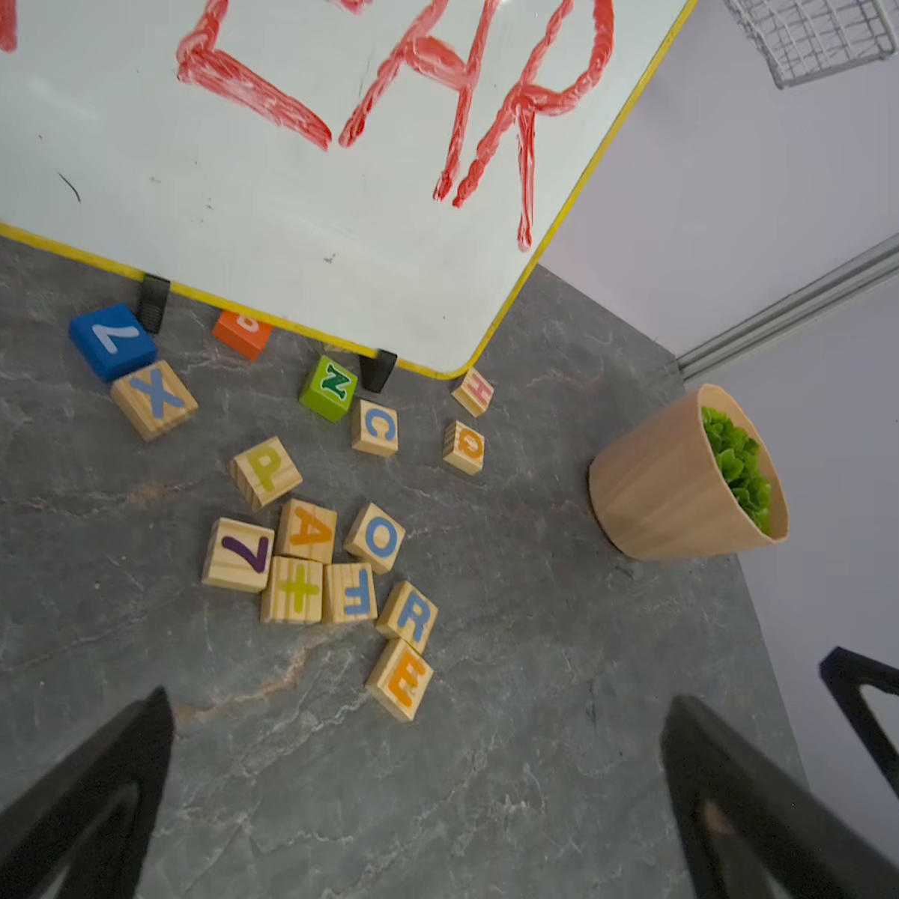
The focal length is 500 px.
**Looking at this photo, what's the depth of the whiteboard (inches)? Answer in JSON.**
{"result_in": 9.2}

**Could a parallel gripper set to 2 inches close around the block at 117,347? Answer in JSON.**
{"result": true}

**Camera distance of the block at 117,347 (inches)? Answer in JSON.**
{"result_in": 10.2}

